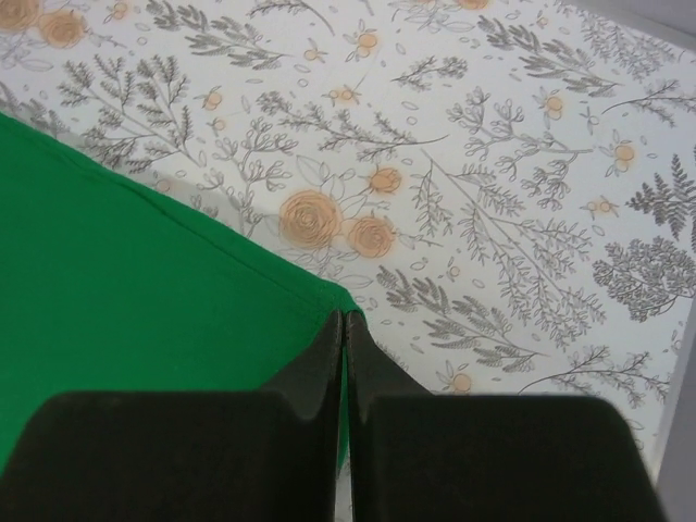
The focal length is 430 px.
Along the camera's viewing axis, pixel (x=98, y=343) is 9.5 in out.
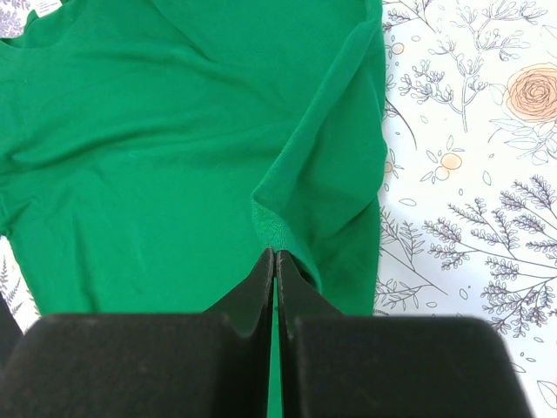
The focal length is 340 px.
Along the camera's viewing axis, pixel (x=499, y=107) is 8.7 in out.
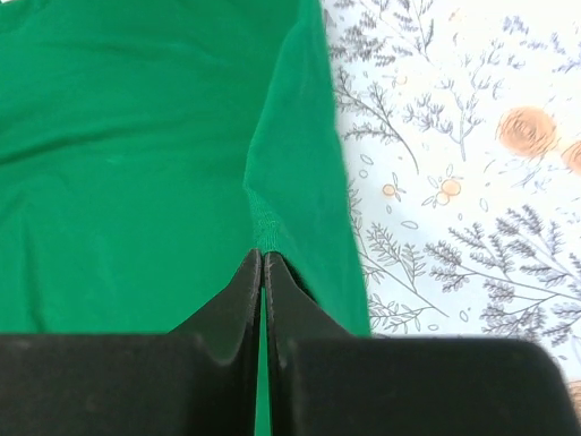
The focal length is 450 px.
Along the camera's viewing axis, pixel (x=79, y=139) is 15.6 in out.
